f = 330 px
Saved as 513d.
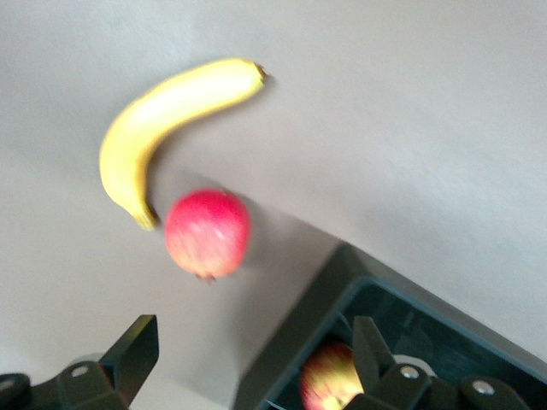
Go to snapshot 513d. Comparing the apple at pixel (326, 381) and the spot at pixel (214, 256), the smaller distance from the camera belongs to the spot at pixel (214, 256).
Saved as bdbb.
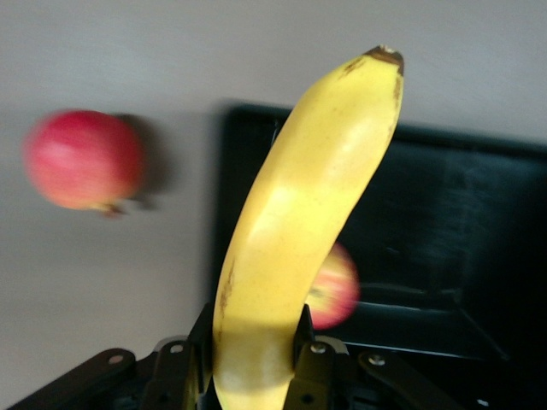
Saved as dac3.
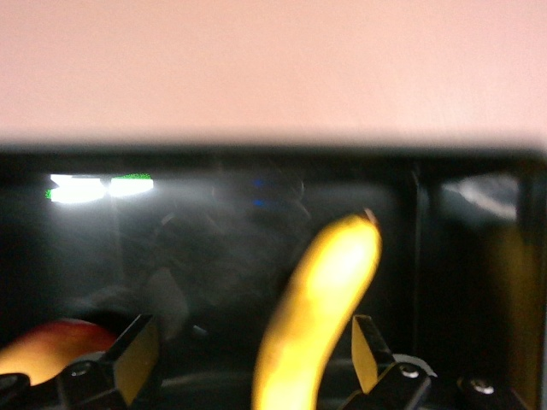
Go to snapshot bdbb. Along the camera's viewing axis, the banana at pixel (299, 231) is 116 mm out.
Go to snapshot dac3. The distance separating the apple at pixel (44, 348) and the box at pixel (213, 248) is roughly 105 mm.
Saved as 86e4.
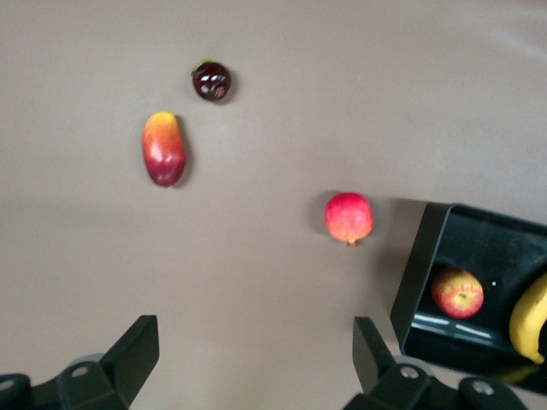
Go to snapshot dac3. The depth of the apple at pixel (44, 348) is 172 mm.
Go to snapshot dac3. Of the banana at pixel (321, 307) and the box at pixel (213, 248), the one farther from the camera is the box.
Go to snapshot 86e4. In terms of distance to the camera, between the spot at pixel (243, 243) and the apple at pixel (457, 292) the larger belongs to the spot at pixel (243, 243).
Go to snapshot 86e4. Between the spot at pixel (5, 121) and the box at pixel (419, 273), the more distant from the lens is the spot at pixel (5, 121).
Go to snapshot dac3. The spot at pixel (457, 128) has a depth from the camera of 208 mm.
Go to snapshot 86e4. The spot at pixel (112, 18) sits 551 mm from the camera.
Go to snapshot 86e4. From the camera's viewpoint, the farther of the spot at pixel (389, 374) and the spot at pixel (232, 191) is the spot at pixel (232, 191).
